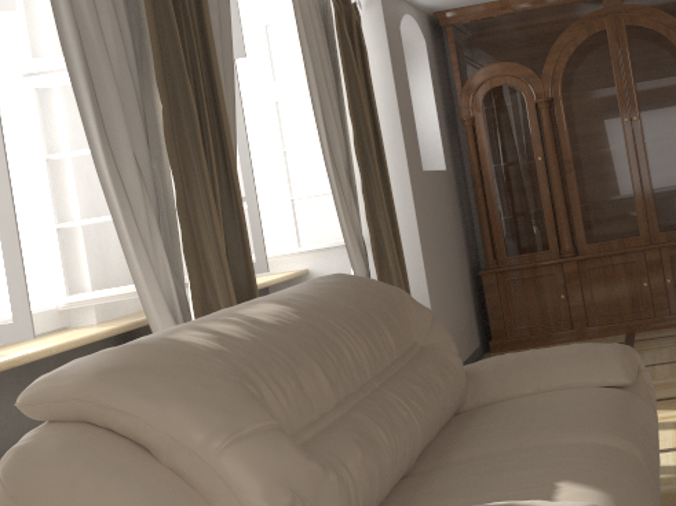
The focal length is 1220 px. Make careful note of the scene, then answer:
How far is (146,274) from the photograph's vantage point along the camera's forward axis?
3.72 metres

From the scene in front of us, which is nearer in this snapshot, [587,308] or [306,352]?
[306,352]

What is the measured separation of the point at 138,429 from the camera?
2.11m

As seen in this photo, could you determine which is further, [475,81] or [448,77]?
[448,77]

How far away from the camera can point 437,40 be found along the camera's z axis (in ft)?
27.3

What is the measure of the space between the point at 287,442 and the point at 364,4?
488cm

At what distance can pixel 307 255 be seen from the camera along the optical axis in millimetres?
6912

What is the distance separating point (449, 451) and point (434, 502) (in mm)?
522

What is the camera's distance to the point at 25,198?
4.89 meters

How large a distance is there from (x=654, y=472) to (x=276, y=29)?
453 centimetres

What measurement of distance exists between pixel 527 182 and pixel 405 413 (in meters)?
5.32

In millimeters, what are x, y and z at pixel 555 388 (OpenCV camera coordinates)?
(630, 395, 3527)

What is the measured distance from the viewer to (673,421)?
16.4 ft

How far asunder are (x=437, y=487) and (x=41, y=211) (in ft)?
8.99

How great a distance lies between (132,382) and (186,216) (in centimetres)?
178

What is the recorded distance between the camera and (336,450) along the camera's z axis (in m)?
2.38

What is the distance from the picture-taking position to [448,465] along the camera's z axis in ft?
9.30

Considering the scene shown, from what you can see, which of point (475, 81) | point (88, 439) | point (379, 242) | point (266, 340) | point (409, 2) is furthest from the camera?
point (475, 81)

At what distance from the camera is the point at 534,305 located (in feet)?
26.3

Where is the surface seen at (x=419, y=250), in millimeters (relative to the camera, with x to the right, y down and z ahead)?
(448, -11, 6747)

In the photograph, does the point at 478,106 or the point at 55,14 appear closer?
the point at 55,14

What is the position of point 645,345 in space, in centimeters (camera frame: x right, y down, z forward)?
(183, 56, 720)

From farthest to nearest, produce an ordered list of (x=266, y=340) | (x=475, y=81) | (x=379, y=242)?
1. (x=475, y=81)
2. (x=379, y=242)
3. (x=266, y=340)
